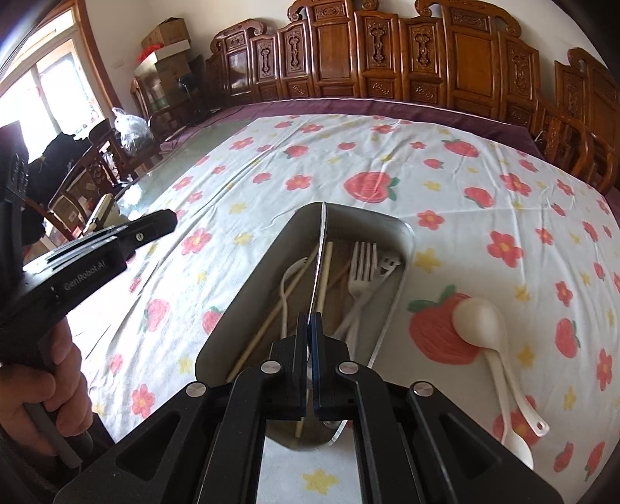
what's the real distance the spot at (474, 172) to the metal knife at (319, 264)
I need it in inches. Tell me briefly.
About 12.8 inches apart.
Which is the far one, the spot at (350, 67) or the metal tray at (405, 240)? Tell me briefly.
Farther: the spot at (350, 67)
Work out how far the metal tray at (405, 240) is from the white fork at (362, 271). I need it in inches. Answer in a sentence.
I get 2.1 inches.
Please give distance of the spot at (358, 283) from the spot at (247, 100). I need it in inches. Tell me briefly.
Straight line: 63.9 inches.
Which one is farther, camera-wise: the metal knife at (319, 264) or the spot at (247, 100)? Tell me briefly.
Looks like the spot at (247, 100).
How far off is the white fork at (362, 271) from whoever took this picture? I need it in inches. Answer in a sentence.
I'd say 9.4 inches.
